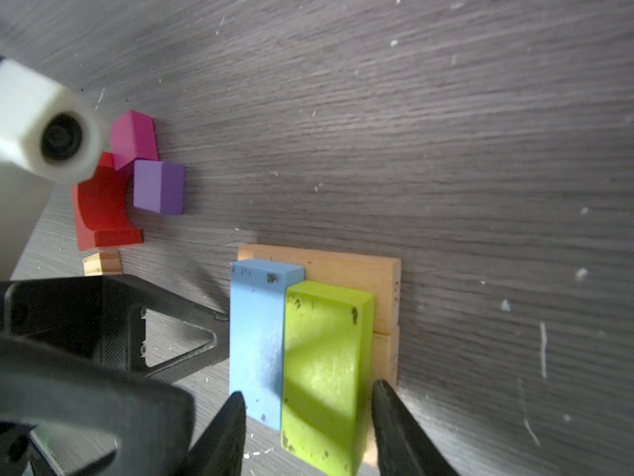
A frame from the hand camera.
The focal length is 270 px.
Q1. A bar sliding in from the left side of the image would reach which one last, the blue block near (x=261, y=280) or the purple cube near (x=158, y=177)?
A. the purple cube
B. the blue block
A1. B

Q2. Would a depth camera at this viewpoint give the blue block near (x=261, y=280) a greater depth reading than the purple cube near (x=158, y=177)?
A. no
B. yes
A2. A

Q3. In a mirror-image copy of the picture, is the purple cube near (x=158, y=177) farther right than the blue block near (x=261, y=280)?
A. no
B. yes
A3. B

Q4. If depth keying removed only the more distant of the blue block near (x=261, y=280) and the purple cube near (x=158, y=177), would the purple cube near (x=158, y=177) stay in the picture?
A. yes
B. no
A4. B

